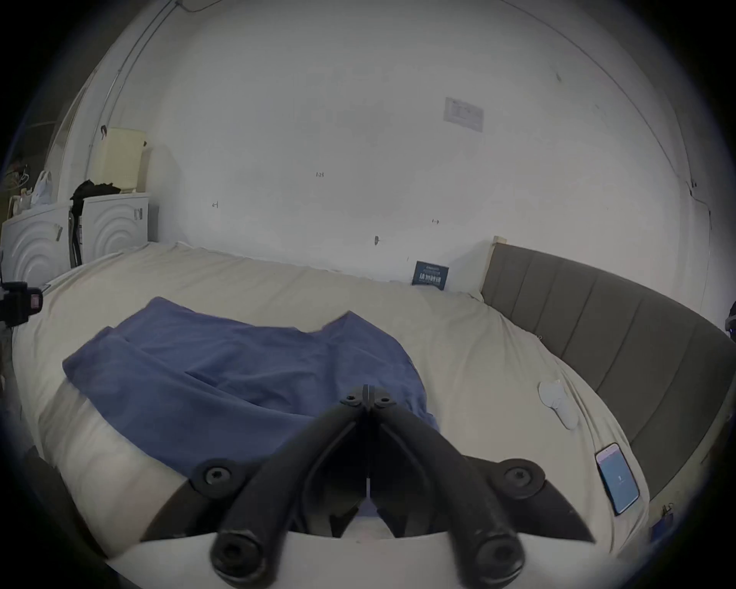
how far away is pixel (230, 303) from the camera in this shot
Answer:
50.2 cm from the camera.
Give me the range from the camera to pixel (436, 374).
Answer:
The depth is 38.9 cm.
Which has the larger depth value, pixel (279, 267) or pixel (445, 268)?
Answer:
I'd go with pixel (445, 268).
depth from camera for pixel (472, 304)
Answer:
The depth is 85.3 cm.
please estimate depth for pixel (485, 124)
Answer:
83.0 cm from the camera.
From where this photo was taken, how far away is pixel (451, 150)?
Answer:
Its depth is about 89.9 cm.
